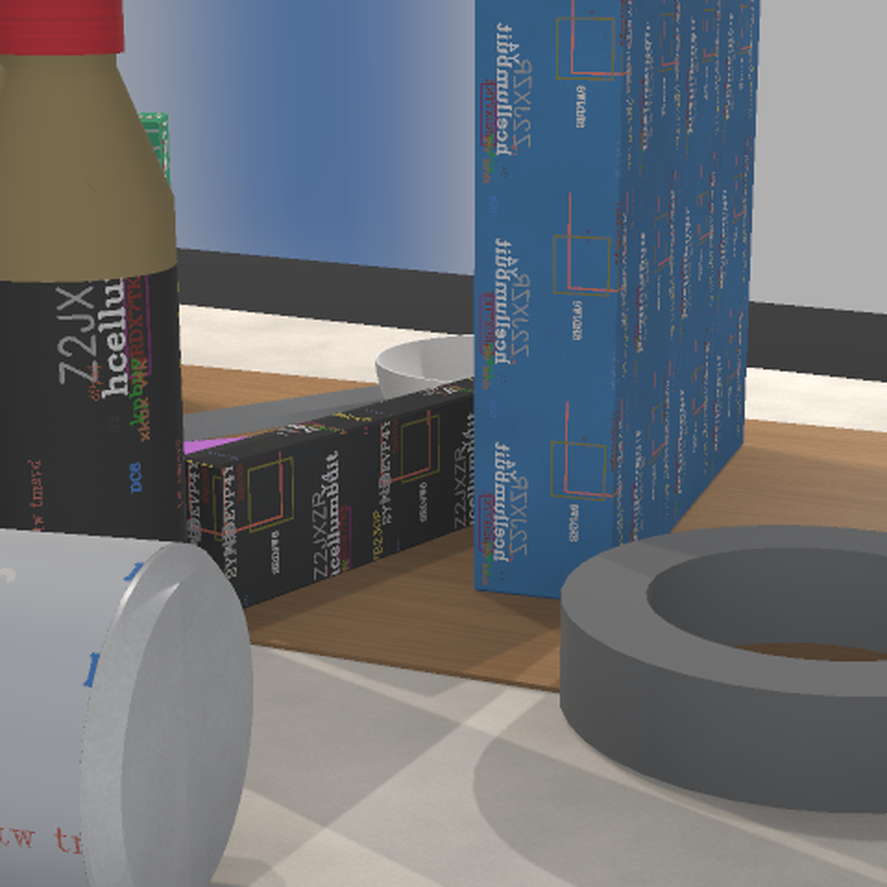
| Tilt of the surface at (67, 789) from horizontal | 82 degrees |
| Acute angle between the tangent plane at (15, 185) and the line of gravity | 22 degrees |
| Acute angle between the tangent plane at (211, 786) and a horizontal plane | 90 degrees |
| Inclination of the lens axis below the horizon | 14 degrees |
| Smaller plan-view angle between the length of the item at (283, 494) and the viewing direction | 39 degrees |
